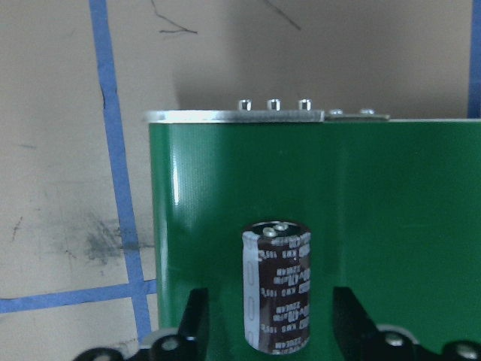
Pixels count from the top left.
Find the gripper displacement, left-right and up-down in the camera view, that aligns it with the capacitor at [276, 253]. Right: 0 cm / up: 3 cm.
